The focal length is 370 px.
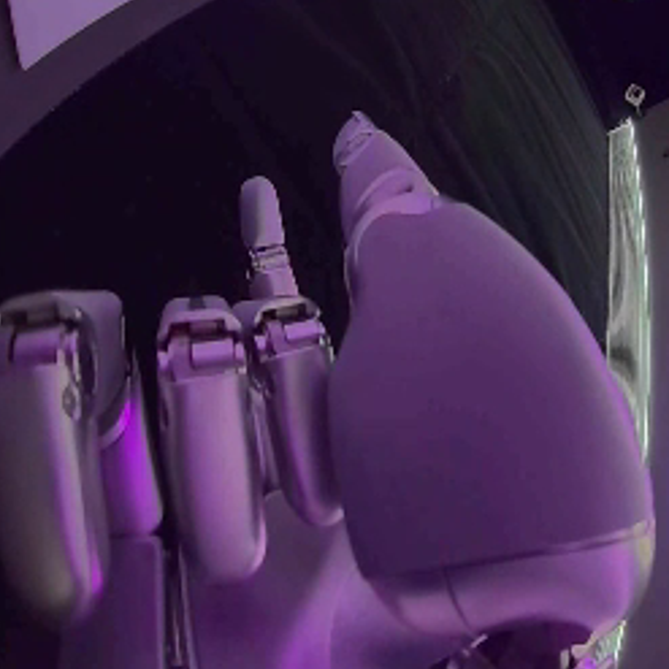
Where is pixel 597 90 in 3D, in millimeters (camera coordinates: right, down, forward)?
(1985, -1414, 2032)

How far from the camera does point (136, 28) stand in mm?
221

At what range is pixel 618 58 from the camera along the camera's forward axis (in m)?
1.799

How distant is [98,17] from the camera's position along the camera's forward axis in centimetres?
16.6

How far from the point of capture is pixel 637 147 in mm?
1851

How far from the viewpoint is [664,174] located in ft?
5.149

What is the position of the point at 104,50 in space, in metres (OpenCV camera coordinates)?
(-0.177, -0.161, 0.208)

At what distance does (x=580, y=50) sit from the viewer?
1.901 meters

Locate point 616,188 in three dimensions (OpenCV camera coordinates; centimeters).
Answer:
(184.9, -71.0, 186.3)

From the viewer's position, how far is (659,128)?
173.6 centimetres

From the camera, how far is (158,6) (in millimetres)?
221

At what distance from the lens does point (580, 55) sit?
1.929 metres
